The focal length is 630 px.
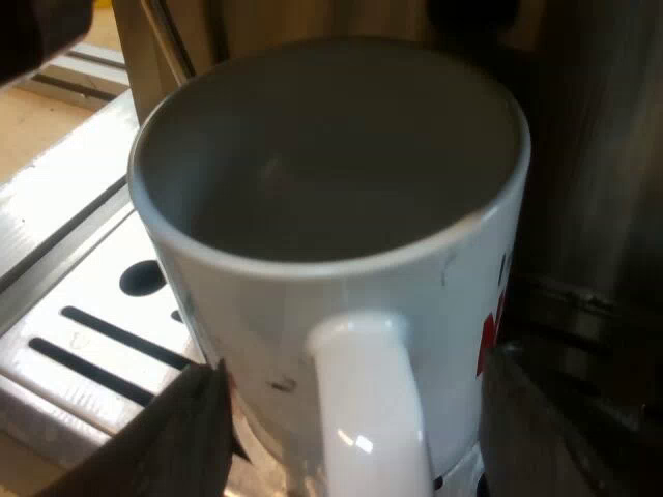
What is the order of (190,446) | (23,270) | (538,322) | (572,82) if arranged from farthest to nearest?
(23,270) → (538,322) → (572,82) → (190,446)

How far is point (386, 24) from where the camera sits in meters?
0.180

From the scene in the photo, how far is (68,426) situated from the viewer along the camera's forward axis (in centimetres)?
20.2

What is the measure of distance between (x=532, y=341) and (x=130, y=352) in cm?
13.6

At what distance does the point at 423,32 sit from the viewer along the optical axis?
0.177m

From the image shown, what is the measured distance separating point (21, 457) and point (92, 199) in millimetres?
122

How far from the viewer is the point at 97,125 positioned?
0.327 meters

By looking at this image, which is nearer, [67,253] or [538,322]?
[538,322]

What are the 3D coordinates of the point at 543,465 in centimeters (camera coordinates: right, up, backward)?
(2.9, -2.9, -9.1)

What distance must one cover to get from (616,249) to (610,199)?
20 mm

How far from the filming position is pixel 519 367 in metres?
0.102

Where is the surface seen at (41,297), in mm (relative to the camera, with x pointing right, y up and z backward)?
(-112, -14, -240)

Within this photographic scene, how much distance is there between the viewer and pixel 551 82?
16.8cm

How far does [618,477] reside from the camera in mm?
73

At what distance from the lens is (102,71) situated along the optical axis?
42.8 cm

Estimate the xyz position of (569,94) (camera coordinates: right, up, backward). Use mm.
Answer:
(60, 44, -168)

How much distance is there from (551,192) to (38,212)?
21.6cm

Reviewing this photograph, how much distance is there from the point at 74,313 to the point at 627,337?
0.191m

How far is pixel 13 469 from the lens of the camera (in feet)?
0.710

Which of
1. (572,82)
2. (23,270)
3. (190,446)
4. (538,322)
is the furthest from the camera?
(23,270)

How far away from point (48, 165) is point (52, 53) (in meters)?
0.223

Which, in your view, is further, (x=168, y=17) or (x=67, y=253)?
(x=67, y=253)

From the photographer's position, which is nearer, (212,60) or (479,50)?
(479,50)
